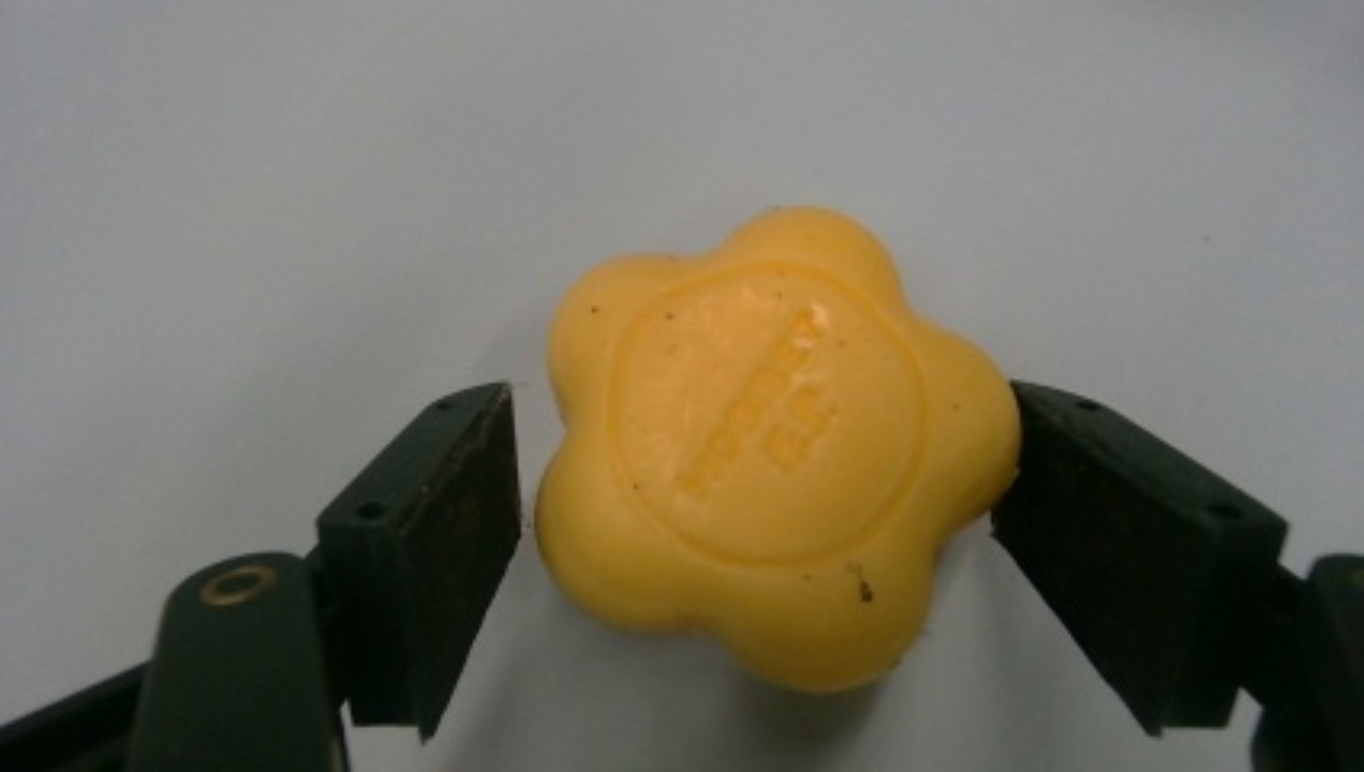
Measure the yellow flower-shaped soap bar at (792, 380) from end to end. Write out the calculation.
True span ≈ 6.0 cm
Endpoints: (641, 630), (877, 242)
Span in pixels = sqrt((877 - 641)^2 + (630 - 242)^2) = 454 px
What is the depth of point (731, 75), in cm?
14.1
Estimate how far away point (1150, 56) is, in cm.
13.6
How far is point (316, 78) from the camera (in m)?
0.148
